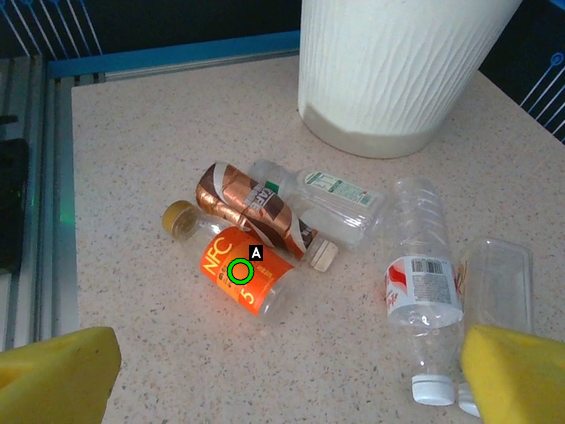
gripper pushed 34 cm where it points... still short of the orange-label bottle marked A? No
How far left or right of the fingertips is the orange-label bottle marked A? Close to 4.1 cm left.
